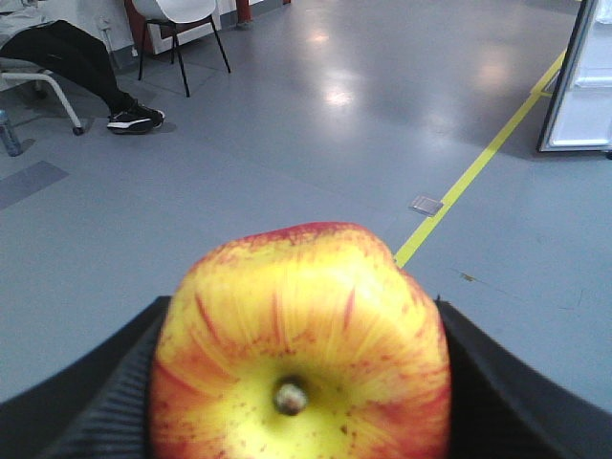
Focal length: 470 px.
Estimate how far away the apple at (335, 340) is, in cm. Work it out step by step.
Actual size ~ 5.8 cm
Endpoints: (159, 340), (446, 340)
Size in pixels = 446 - 159 = 287 px
Depth = focal length * actual size / size in pixels = 470 * 5.8 / 287 = 9.5 cm
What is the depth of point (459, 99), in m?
2.936
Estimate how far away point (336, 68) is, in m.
3.406
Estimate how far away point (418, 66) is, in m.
3.380
